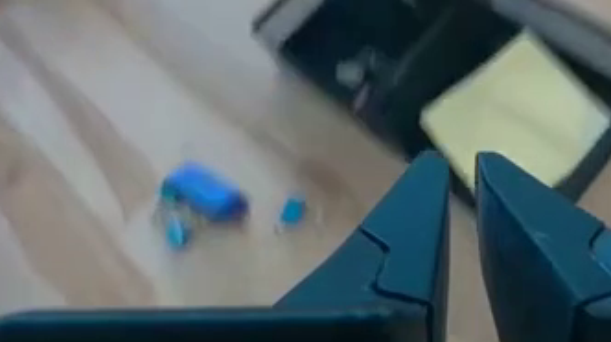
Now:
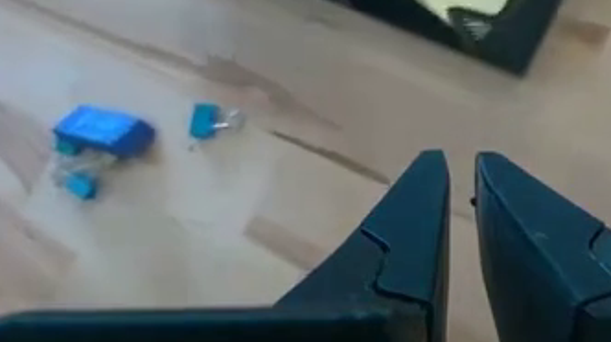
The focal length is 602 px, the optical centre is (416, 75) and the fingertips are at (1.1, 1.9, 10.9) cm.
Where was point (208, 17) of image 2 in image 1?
[300, 125]
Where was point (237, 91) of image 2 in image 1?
[326, 194]
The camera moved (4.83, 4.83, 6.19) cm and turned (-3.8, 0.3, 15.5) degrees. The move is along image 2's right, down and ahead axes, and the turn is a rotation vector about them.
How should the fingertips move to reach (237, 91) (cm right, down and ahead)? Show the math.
Same point in image 1: (326, 194)
Lens distortion: small
Corrected for the turn = (326, 194) rotated by (3.8, -0.3, -15.5) degrees = (353, 173)
Shift in x = 353 - 237 = 116 px
Pixels from centre = 353 - 416 = -63 px
Depth = (focal length · move right - pixels from centre · move ahead) / shift = (602 · 4.83 - (-63) · 6.19) / 116 = (2907.66 - (-389.97)) / 116 = 3297.63 / 116 = 28.4 cm
Right of the camera = (x - centre x) · depth / focal length = (237 - 416) · 28.4 / 602 = -8.4 cm
Down from the camera = (y - centre y) · depth / focal length = (91 - 75) · 28.4 / 602 = 0.8 cm
Offset = (right, down, depth) - fingertips = (-8.4, 0.8, 28.4) - (1.1, 1.9, 10.9) = (-9.5, -1.1, 17.5) cm
Between the fingers? no
